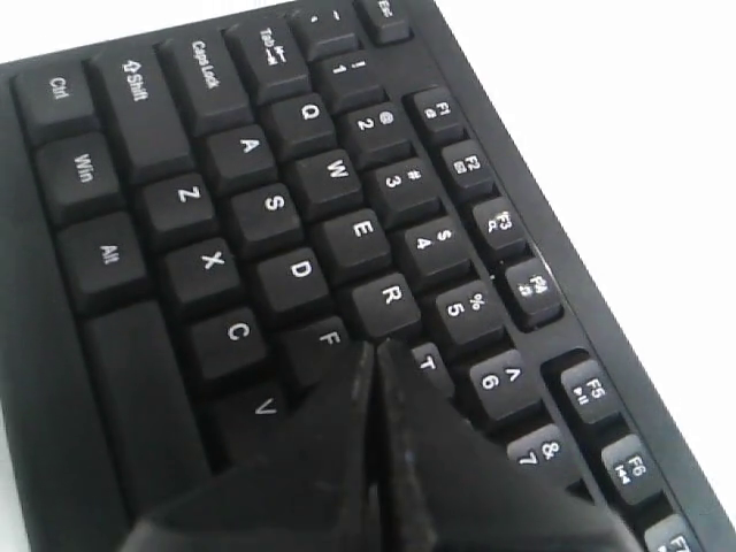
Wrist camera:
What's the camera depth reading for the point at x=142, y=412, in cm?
12.2
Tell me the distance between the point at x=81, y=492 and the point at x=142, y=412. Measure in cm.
1.9
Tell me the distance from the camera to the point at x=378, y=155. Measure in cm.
15.3
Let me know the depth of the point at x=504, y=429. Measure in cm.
13.3
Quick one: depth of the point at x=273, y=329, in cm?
13.4
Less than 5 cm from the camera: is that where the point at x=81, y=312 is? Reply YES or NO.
NO
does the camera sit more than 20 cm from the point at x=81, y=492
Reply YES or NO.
NO
